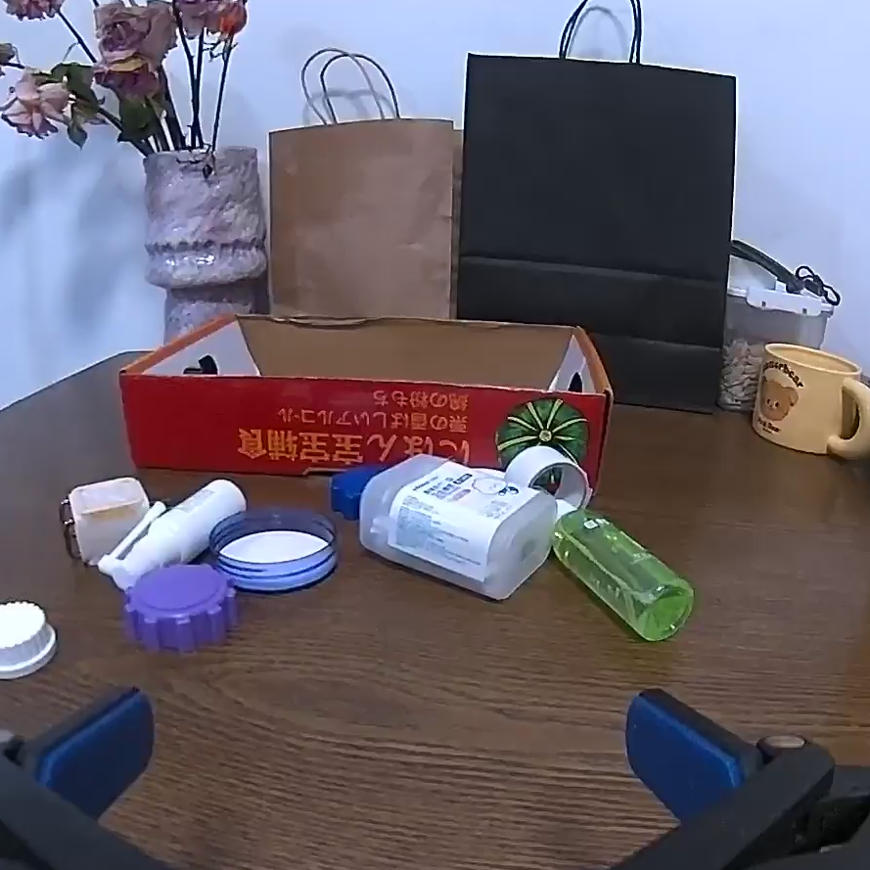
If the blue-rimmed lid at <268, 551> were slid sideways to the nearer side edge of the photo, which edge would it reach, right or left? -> left
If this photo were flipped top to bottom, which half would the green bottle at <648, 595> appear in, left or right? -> right
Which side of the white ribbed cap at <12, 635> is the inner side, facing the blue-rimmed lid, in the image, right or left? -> right
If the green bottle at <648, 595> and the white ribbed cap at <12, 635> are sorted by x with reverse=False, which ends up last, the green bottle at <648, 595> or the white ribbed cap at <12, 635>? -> the green bottle
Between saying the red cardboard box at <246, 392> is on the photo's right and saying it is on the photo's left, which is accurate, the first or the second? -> the second
